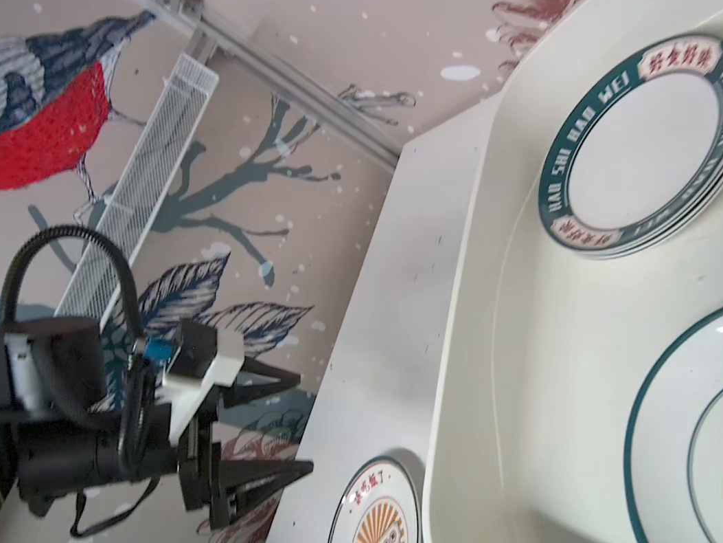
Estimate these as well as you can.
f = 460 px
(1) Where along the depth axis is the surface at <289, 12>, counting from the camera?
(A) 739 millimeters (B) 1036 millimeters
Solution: (A)
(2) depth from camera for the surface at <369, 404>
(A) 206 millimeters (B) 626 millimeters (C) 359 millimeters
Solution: (B)
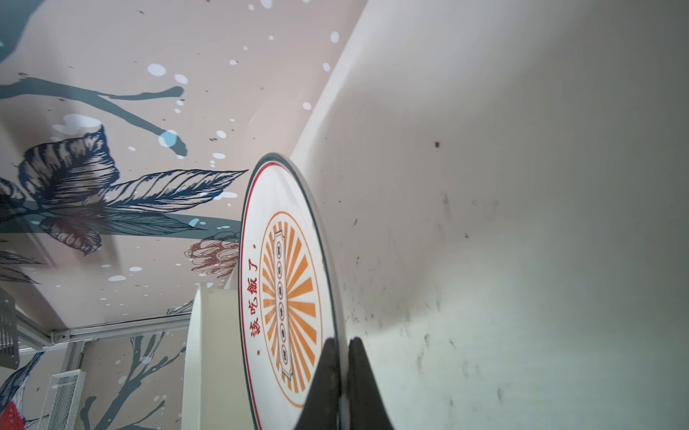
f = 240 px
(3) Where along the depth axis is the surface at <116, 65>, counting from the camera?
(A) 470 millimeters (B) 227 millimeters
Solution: (B)
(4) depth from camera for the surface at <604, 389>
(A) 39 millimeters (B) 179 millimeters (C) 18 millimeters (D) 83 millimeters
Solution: (D)
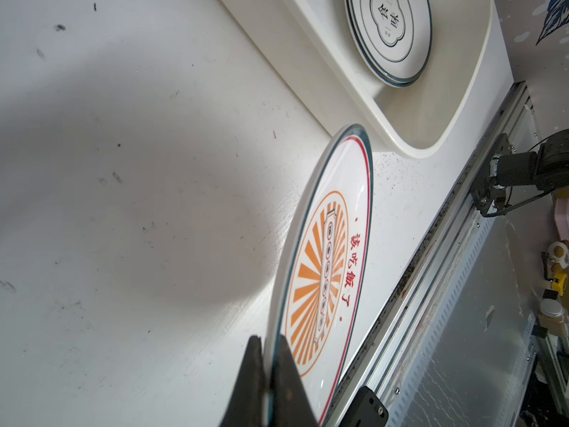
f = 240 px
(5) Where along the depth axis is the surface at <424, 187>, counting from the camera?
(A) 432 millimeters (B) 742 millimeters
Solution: (A)
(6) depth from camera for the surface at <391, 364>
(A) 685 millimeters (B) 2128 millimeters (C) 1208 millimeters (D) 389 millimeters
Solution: (D)
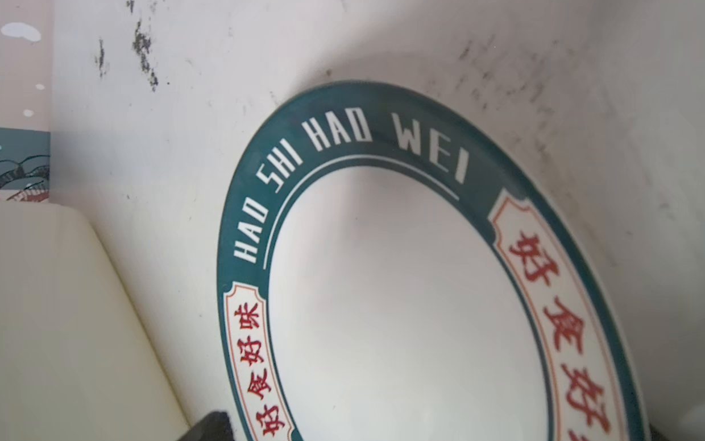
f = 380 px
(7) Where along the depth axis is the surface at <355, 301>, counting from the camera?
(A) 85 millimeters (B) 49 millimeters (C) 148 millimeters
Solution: (C)
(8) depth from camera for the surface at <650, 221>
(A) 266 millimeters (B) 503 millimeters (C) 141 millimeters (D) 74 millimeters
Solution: (D)
